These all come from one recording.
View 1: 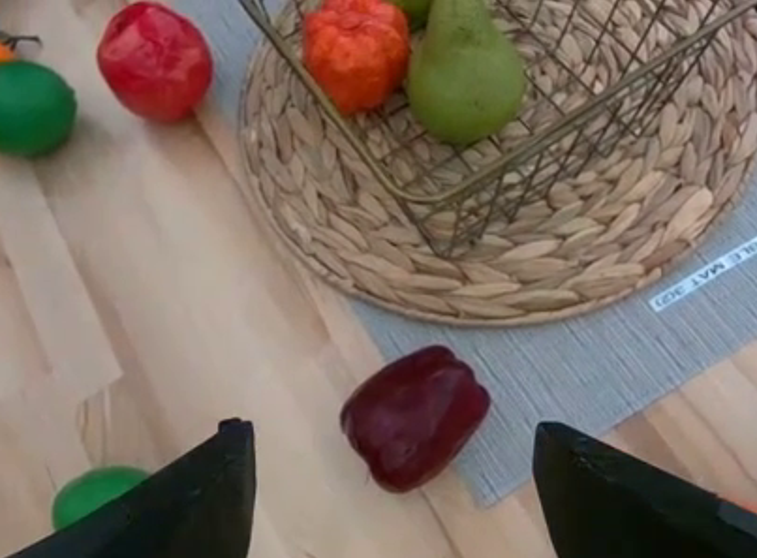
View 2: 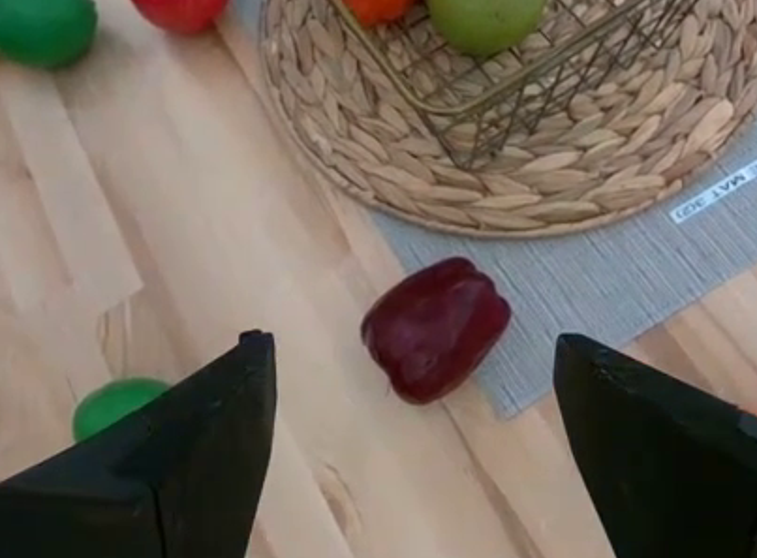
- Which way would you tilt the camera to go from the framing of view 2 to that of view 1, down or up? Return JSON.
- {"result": "up"}
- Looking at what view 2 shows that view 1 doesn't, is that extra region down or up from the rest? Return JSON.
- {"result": "down"}
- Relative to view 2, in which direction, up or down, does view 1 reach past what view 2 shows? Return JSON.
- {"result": "up"}
